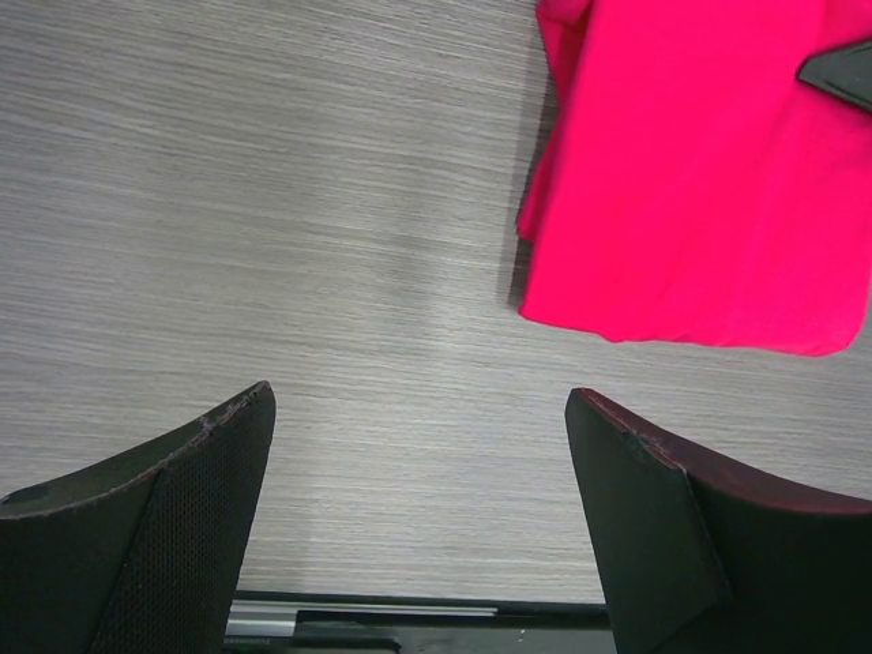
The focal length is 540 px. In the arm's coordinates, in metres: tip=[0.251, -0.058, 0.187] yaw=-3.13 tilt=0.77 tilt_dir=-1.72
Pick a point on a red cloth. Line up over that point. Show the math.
Red cloth: pixel (698, 211)
Going straight down, the gripper lands at: (382, 327)
Gap right in the image ≈ 0.190 m
Gap up in the image ≈ 0.070 m
Image right, in the arm's axes = (cos(yaw), sin(yaw)) = (cos(-3.13), sin(-3.13)) = (-1.000, -0.012)
Image up, in the arm's axes = (-sin(yaw), cos(yaw)) = (0.012, -1.000)
Move = gap right × image right + gap up × image up = 0.190 × (-1.000, -0.012) + 0.070 × (0.012, -1.000) = (-0.189, -0.072) m
New position = tip + move = (0.251, -0.058) + (-0.189, -0.072) = (0.062, -0.130) m
Length of the move = √((-0.189)² + (-0.072)²) = 0.202 m
Already lined up (within 0.02 m)? 0.202 ≥ 0.02, so no
